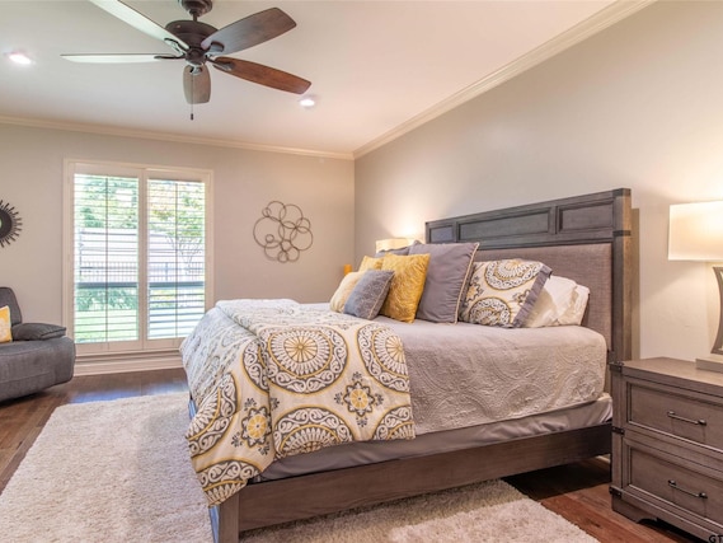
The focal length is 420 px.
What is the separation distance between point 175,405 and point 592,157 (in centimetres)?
345

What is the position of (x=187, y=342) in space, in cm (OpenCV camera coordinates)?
(-116, 47, 277)

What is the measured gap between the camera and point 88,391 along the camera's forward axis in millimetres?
3768

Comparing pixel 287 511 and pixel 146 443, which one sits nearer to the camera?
pixel 287 511

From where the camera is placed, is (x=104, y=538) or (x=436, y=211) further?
(x=436, y=211)

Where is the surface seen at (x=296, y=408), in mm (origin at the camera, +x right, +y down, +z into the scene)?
(-236, 495, 1522)

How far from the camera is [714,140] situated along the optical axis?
81.3 inches

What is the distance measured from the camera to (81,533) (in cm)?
169

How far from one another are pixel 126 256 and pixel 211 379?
11.5ft

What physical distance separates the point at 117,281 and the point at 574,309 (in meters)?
4.33

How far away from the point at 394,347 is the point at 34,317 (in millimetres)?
4216

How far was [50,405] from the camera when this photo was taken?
11.0ft

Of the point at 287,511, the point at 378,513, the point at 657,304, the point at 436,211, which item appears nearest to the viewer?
the point at 287,511

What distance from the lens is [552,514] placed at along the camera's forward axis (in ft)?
6.29

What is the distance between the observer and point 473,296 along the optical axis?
2571mm

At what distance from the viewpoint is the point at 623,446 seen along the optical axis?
1944 millimetres

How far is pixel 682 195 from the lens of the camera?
86.0 inches

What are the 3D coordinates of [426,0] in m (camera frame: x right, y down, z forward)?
(0.35, -1.49, 2.35)

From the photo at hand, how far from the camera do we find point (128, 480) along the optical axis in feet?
7.01

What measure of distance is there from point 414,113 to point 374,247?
65.9 inches

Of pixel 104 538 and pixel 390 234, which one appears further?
pixel 390 234

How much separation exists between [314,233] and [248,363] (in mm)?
3989

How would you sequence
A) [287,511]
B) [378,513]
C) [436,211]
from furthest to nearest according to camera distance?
[436,211], [378,513], [287,511]
